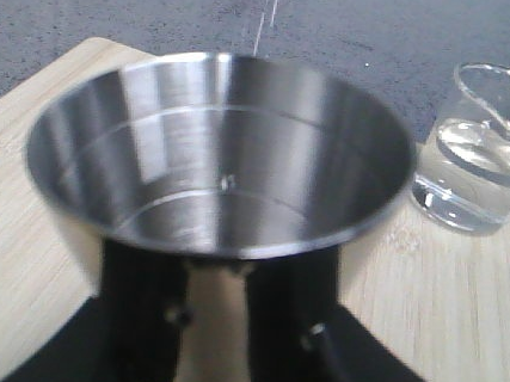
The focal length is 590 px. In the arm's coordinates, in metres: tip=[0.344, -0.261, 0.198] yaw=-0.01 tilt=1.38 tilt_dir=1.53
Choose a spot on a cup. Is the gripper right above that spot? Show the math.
Cup: pixel (501, 123)
Spot straight below the gripper: (211, 291)
Offset right in the image ~ 0.127 m
Offset up in the image ~ 0.128 m
Image right, in the arm's axes = (cos(yaw), sin(yaw)) = (cos(-0.01), sin(-0.01)) = (1.000, -0.010)
Image up, in the arm's axes = (-sin(yaw), cos(yaw)) = (0.010, 1.000)
Move = offset right * image right + offset up * image up = 0.127 * (1.000, -0.010) + 0.128 * (0.010, 1.000) = (0.128, 0.127) m
New position = tip + move = (0.344, -0.261) + (0.128, 0.127) = (0.472, -0.134) m
Distance to move = sqrt(0.128**2 + 0.127**2) = 0.180 m
Lined up (within 0.02 m)? 0.180 >= 0.02, so no
